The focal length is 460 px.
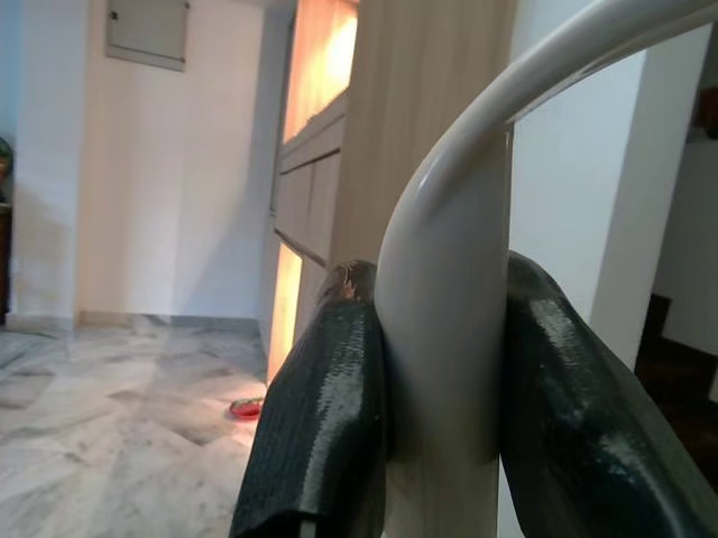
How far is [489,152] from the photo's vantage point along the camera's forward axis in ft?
0.203

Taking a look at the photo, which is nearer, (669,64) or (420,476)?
(420,476)

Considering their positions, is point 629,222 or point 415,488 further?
point 629,222

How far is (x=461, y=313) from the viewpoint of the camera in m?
0.066

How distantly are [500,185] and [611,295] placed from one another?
95.2cm

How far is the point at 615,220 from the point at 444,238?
93.7cm

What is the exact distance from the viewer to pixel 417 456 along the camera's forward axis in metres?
0.074

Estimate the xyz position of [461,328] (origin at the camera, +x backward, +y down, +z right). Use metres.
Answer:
(-0.066, 0.010, 0.015)

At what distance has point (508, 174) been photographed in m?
0.065

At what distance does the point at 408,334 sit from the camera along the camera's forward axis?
0.222 ft

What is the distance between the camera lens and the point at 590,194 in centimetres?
91.1

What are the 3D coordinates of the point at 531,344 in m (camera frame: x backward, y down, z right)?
(-0.064, 0.012, 0.024)

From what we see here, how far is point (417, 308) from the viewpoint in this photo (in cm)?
6.6

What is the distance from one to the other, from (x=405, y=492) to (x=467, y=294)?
38 millimetres

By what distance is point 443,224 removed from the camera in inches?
2.55

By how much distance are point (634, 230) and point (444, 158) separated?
0.971 metres

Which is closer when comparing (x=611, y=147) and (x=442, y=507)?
(x=442, y=507)

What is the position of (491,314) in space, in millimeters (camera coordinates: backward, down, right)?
(-67, 8, 19)

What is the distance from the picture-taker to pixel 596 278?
879 mm
